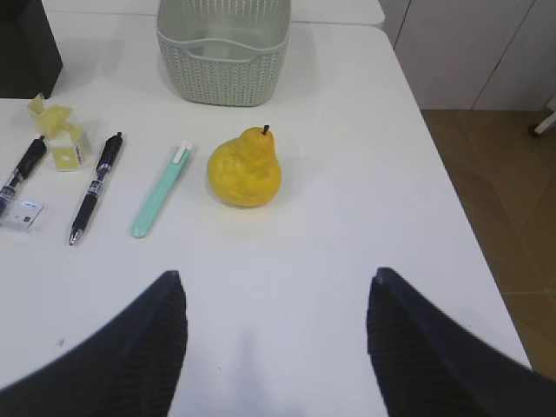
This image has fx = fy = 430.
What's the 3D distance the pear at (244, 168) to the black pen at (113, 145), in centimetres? 16.4
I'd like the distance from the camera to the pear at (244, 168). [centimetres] 39.7
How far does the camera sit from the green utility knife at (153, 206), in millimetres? 420
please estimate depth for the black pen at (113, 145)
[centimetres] 46.3
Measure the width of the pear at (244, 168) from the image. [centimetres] 6.8
